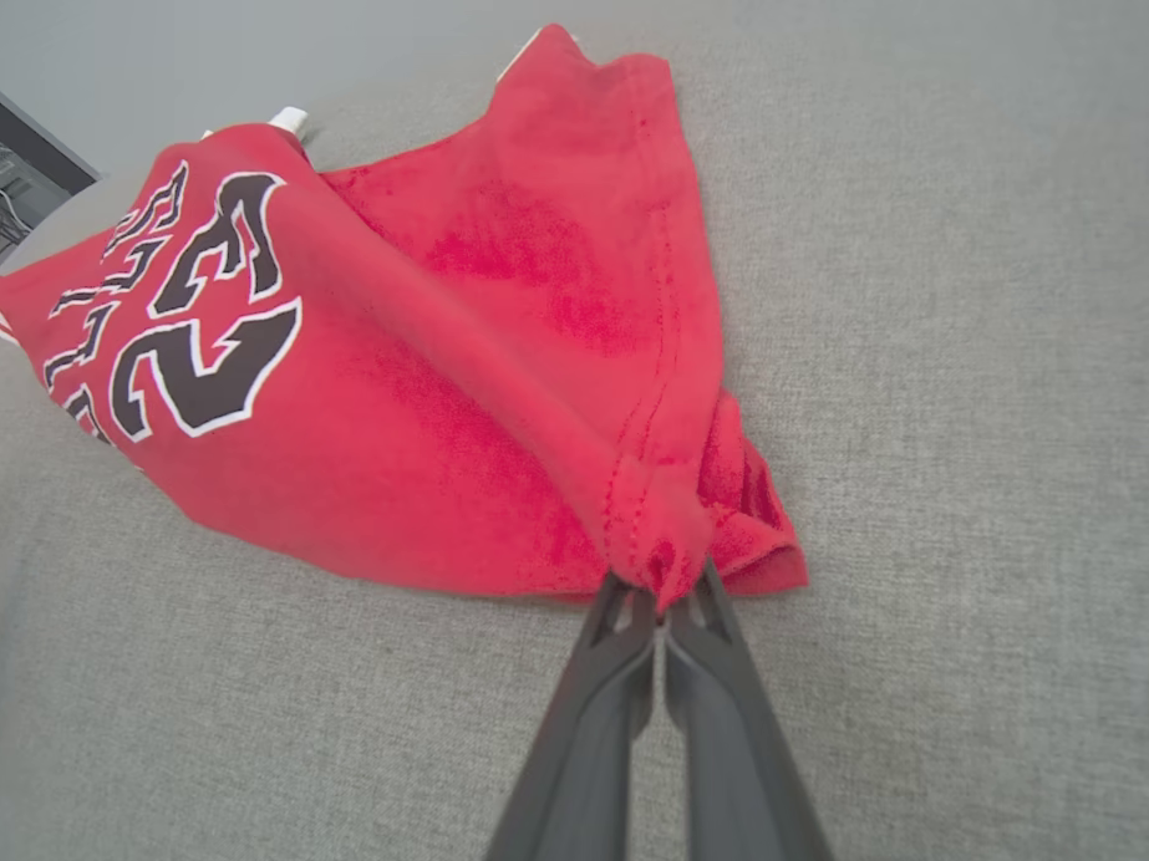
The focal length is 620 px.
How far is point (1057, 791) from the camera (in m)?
0.105
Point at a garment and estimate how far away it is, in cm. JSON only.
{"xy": [389, 352], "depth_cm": 15.5}
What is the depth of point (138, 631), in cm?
20.4
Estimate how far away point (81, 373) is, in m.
0.199
